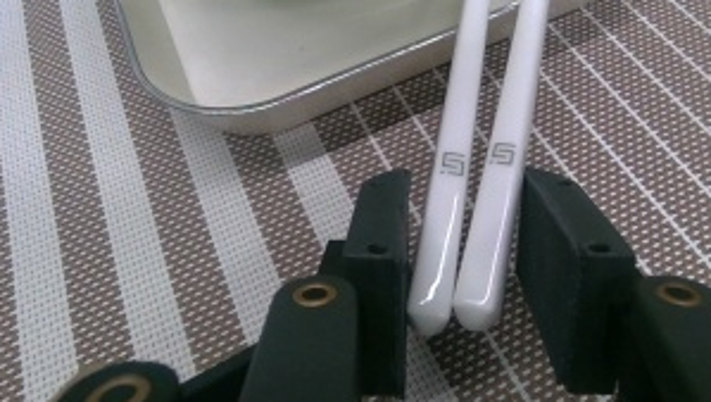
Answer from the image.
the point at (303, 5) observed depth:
16.0 cm
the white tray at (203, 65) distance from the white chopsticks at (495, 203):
10.2 cm
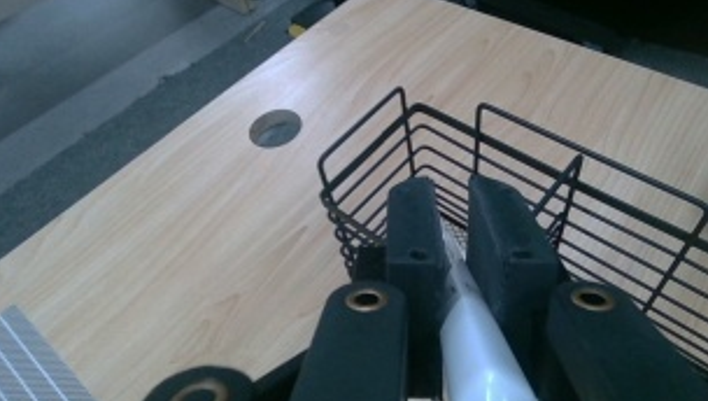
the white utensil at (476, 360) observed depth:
7.1 cm
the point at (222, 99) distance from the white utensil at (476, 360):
48.5 cm
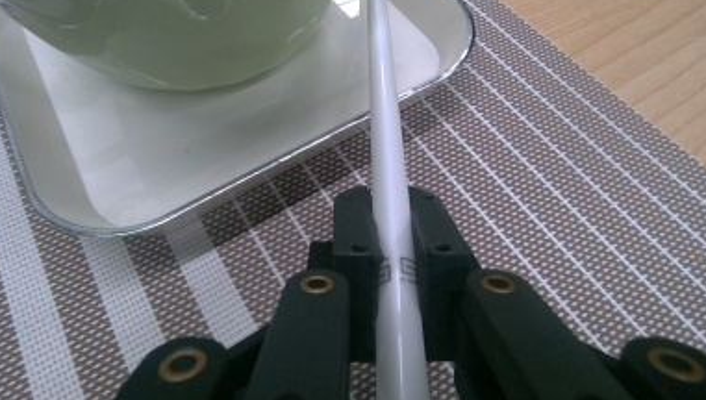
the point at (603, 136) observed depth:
14.5 cm
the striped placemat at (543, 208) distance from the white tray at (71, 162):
15.4 cm
